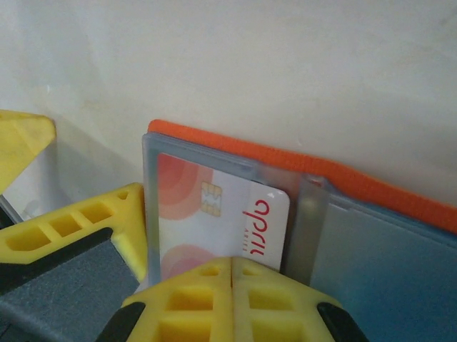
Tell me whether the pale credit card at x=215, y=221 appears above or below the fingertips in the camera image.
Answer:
above
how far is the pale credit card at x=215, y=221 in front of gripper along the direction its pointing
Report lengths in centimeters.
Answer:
0.8
